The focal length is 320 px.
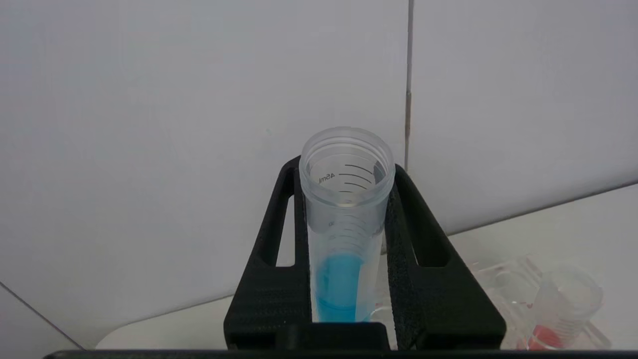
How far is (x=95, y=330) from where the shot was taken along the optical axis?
36.7 cm

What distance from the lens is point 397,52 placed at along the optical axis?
0.258 meters

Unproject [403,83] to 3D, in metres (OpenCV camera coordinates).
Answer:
(0.075, -0.080, 0.274)

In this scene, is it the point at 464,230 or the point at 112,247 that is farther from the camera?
the point at 464,230

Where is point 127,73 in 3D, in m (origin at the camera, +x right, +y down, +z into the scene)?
(-0.132, -0.073, 0.223)

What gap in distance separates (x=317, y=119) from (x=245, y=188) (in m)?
0.092

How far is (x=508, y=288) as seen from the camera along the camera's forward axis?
0.269 metres

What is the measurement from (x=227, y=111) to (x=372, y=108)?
0.402ft

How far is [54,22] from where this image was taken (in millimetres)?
199

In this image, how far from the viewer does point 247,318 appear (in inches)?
2.62

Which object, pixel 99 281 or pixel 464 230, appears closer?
pixel 99 281

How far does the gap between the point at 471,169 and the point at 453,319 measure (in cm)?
32.2

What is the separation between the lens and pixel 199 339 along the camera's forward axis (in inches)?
13.63

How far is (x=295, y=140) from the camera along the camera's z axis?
281 mm

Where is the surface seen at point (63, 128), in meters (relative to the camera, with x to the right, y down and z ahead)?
(-0.185, -0.035, 0.234)

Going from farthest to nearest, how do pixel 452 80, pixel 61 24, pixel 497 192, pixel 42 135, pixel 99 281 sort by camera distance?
pixel 497 192 → pixel 99 281 → pixel 452 80 → pixel 42 135 → pixel 61 24

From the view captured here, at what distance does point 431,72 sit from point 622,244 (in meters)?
0.317

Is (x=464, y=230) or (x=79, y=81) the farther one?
(x=464, y=230)

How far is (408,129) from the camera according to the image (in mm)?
301

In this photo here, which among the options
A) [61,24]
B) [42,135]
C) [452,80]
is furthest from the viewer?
[452,80]

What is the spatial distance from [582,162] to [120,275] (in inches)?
21.54

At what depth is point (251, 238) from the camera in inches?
13.02

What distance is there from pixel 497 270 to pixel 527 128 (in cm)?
15.7
